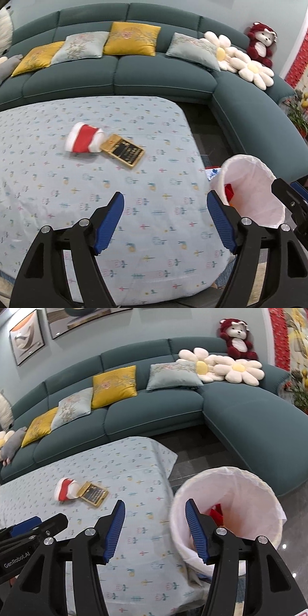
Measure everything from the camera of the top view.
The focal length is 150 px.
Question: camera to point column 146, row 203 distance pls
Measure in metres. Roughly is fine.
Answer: approximately 0.28 metres

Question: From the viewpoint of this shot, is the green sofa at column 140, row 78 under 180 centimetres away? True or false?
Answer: true

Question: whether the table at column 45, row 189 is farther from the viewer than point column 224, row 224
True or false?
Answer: true

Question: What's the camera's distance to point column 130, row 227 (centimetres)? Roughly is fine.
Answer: approximately 24 centimetres

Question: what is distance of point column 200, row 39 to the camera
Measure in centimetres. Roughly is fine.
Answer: approximately 98 centimetres

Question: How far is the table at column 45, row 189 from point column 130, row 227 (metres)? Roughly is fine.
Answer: approximately 0.21 metres

